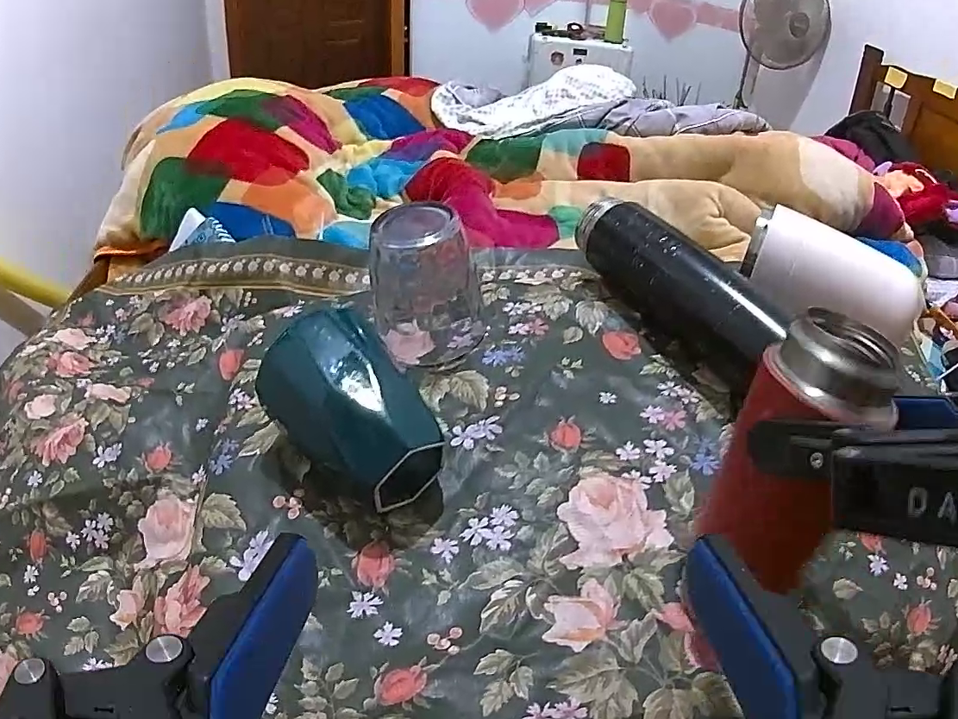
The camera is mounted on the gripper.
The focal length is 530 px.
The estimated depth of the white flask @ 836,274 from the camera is 31.4 cm.
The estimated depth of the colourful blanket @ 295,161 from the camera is 64.7 cm.
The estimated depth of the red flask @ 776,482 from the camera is 16.2 cm.
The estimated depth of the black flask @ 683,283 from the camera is 31.5 cm.
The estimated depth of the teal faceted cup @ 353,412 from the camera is 22.6 cm.
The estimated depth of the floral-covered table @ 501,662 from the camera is 20.4 cm.
